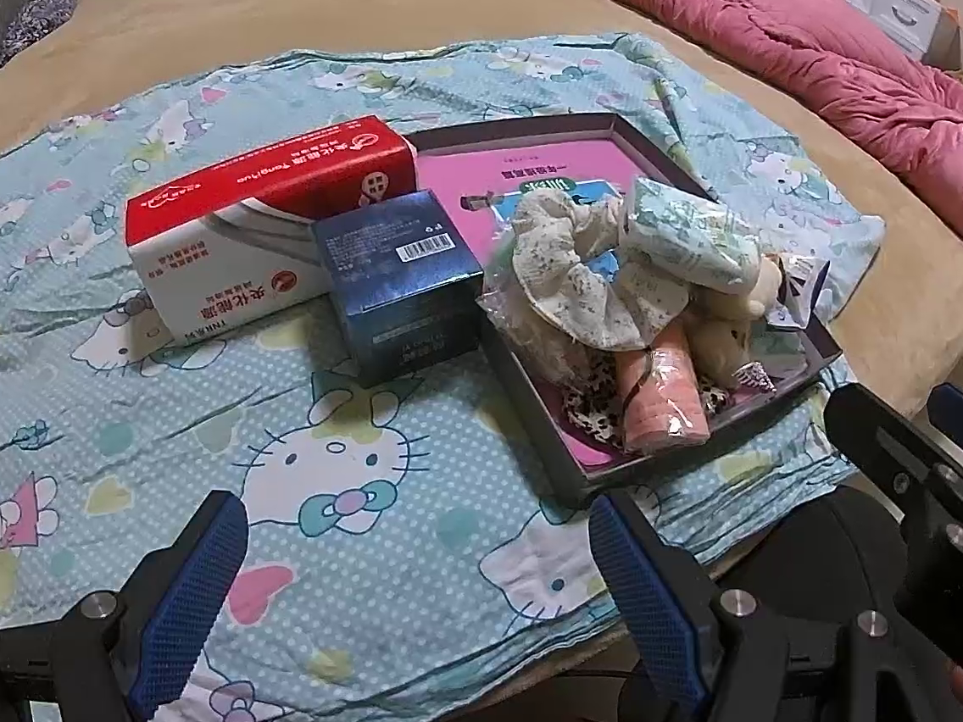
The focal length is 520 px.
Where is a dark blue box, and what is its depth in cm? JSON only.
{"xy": [406, 274], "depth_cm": 26.3}
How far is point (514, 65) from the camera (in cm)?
56.8
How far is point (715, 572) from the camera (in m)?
0.26
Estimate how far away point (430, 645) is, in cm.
21.9
